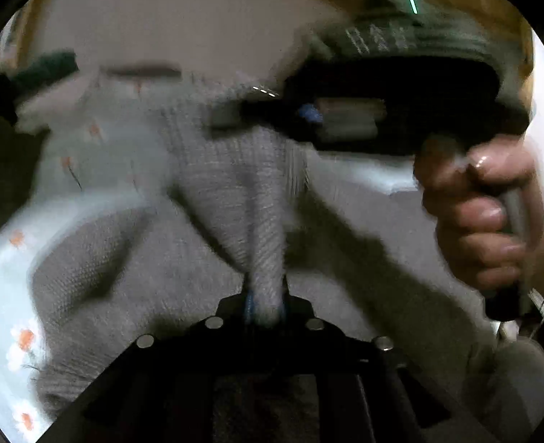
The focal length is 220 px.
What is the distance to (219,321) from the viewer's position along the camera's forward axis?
3.13 inches

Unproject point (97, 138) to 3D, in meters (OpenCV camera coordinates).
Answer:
(-0.242, -0.120, 0.225)

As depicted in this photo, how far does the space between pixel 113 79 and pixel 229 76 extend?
70.7 centimetres

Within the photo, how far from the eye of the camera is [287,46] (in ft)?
3.02

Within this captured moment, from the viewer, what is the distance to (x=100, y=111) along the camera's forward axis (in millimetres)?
252

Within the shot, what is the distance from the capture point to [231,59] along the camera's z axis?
2.801 ft

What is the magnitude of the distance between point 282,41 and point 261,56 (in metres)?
0.16

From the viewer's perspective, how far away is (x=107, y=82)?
30.9cm

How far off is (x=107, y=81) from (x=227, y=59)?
721 mm

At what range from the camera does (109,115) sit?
10.17 inches

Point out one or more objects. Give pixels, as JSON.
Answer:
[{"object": "grey knitted sweater", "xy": [234, 191]}, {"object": "pale blue sheet", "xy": [3, 296]}]

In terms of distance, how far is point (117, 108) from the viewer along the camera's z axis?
27.7 cm

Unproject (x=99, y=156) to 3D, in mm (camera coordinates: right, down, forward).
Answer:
(-221, -86, 213)

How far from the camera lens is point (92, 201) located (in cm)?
17.4
